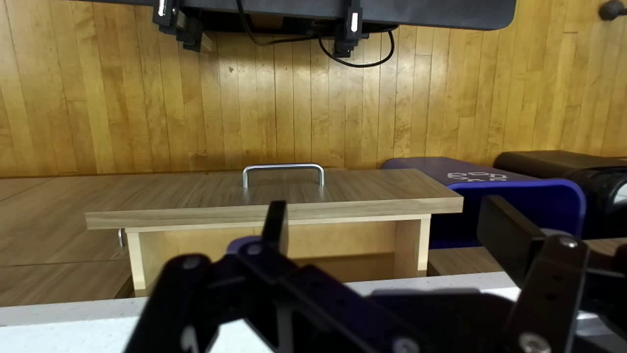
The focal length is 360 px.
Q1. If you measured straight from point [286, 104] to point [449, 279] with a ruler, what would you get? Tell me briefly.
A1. That's roughly 81.8 centimeters.

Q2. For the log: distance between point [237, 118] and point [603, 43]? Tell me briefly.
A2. 124.1 centimeters

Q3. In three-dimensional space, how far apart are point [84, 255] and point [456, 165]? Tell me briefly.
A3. It's about 91.5 centimeters.

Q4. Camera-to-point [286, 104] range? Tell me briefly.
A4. The camera is 113.1 centimeters from point [286, 104].

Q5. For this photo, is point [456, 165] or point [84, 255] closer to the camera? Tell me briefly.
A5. Should be point [84, 255].

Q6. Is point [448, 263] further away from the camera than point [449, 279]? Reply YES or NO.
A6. YES

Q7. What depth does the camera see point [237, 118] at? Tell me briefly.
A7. About 112.5 centimeters from the camera.

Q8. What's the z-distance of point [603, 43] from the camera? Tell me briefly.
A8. Its depth is about 120.4 centimeters.

